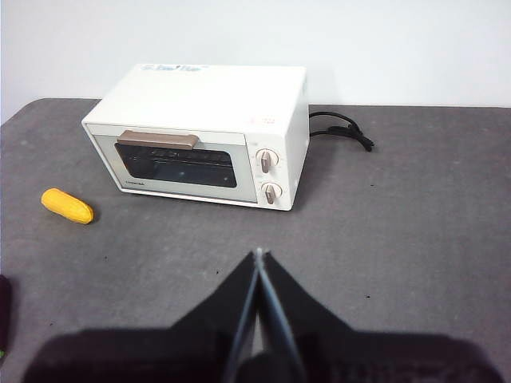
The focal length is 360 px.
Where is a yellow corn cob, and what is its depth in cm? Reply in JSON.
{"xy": [57, 201], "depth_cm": 71.8}
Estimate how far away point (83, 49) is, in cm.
95.6
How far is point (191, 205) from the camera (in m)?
0.73
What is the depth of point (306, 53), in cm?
85.0
